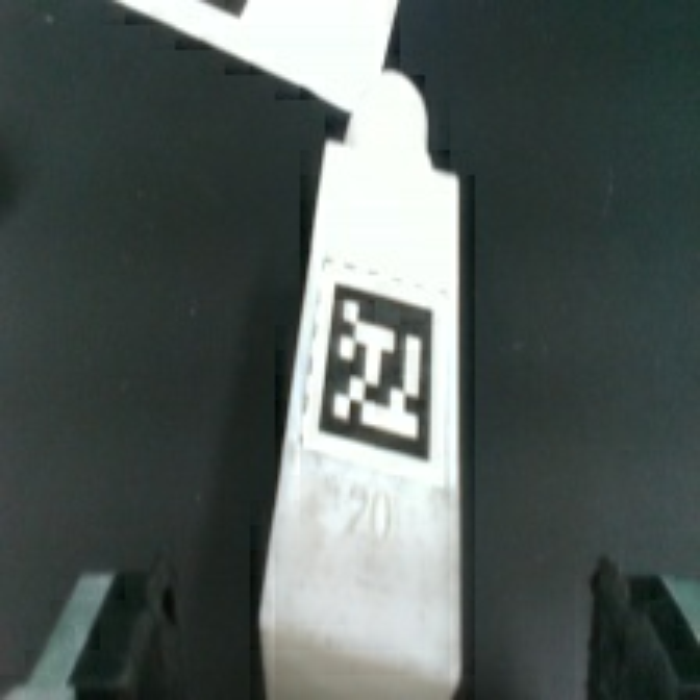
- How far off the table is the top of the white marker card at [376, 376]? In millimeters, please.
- Its top is 30 mm up.
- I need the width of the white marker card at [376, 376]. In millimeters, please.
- Close to 24 mm.
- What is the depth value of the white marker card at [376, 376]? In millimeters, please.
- I'd estimate 89 mm.
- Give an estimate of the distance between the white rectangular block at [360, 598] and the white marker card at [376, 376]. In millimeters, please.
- About 24 mm, straight-line.
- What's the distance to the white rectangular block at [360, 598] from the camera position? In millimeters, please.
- Its depth is about 75 mm.
